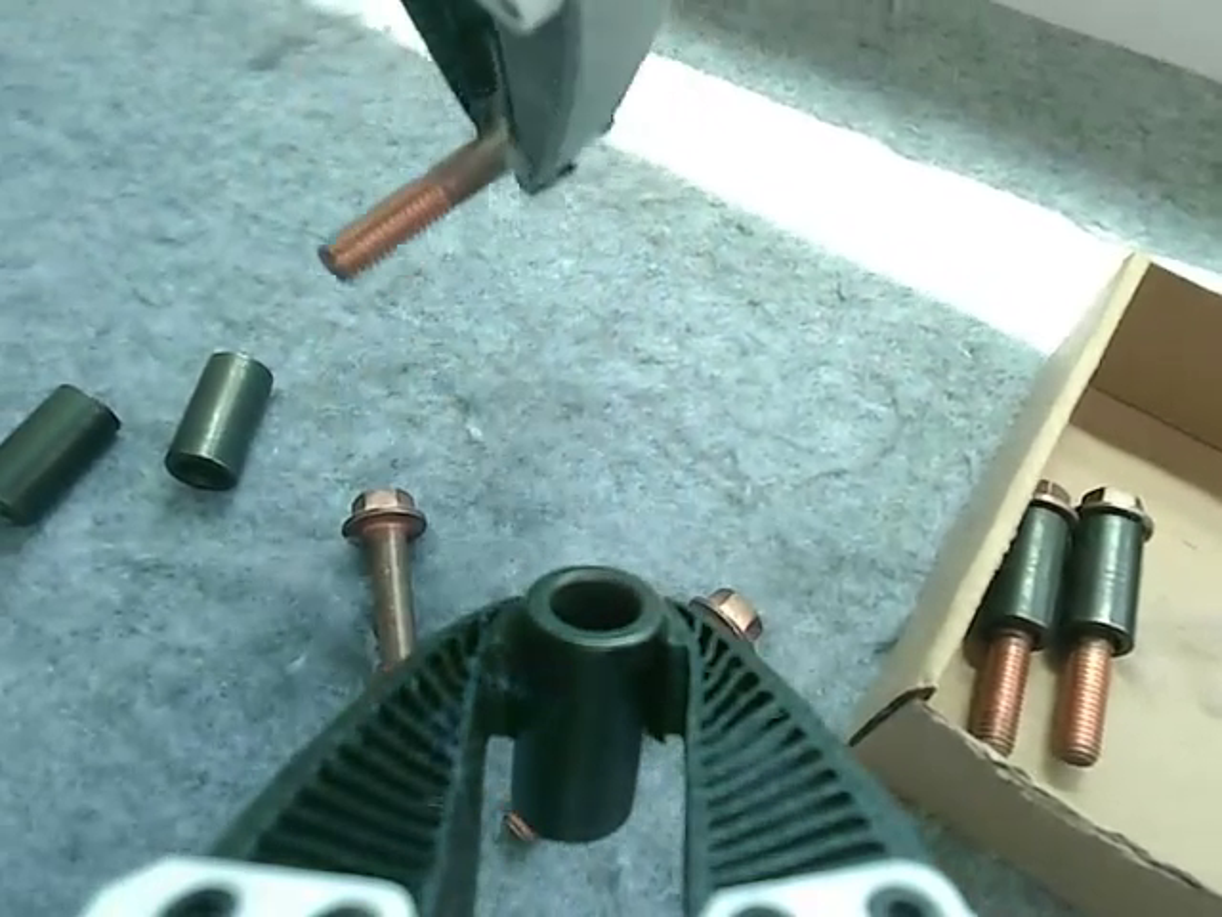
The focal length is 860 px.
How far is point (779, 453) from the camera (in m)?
0.250
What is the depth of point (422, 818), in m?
0.083
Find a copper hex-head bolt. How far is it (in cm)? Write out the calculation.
Location: (1114, 533)
Endpoints: (1075, 764), (1120, 489)
Apparent size = √((1120 - 1075)² + (764 - 489)²) = 279 px
Real size ≈ 7.4 cm
Depth = focal length × real size / apparent size = 860 × 7.4 / 279 = 22.8 cm
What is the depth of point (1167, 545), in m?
0.243
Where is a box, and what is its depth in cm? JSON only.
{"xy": [1117, 835], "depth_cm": 15.4}
